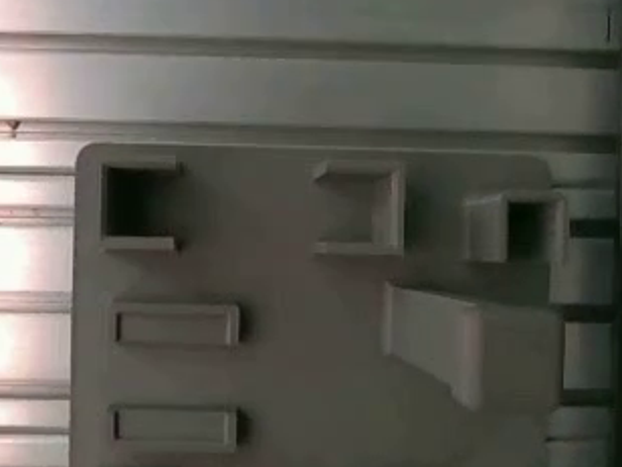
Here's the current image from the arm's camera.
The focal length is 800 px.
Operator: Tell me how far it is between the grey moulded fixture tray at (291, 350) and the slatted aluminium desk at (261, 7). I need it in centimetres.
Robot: Close to 15.8 cm.
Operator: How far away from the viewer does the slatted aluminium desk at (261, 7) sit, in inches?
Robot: That's 14.5 in.
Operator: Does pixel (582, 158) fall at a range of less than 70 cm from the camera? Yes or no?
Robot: Yes.
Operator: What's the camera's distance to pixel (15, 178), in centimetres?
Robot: 35.5 cm.
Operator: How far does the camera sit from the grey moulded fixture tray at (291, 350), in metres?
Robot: Around 0.362 m.
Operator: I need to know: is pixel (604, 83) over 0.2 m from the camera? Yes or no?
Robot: Yes.
